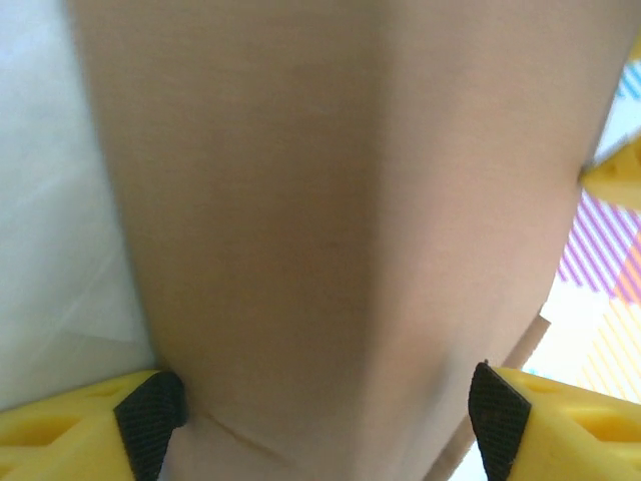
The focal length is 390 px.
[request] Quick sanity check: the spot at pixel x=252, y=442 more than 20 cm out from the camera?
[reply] No
